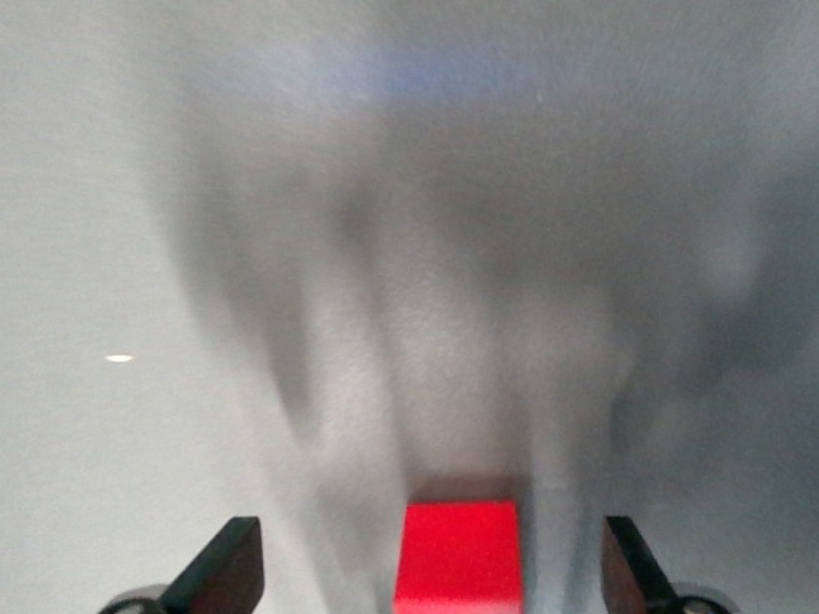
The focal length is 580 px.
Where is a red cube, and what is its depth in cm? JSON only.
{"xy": [459, 589], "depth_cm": 15.1}
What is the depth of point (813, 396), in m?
0.157
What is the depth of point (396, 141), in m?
0.123
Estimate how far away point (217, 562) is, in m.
0.125
